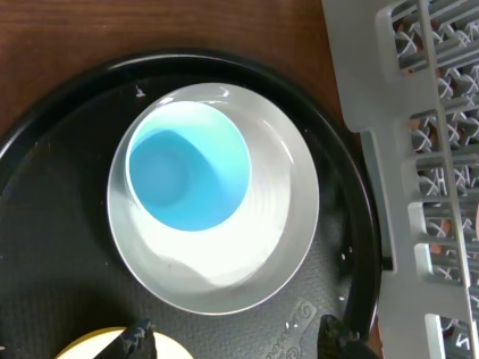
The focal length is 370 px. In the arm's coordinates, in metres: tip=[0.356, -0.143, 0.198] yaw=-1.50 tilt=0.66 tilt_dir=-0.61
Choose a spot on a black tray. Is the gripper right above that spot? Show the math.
Black tray: pixel (40, 284)
Going straight down, the gripper lands at: (120, 260)
Offset right in the image ~ -0.052 m
Offset up in the image ~ -0.017 m
Image right, in the arm's axes = (cos(yaw), sin(yaw)) = (cos(-1.50), sin(-1.50)) = (0.071, -0.997)
Image up, in the arm's axes = (-sin(yaw), cos(yaw)) = (0.997, 0.071)
Move = offset right * image right + offset up * image up = -0.052 * (0.071, -0.997) + (-0.017) * (0.997, 0.071) = (-0.021, 0.051) m
Target = tip + move = (0.356, -0.143) + (-0.021, 0.051) = (0.335, -0.092) m
Distance to move = sqrt((-0.021)**2 + 0.051**2) = 0.055 m
Lined up (within 0.02 m)? 0.055 >= 0.02, so no
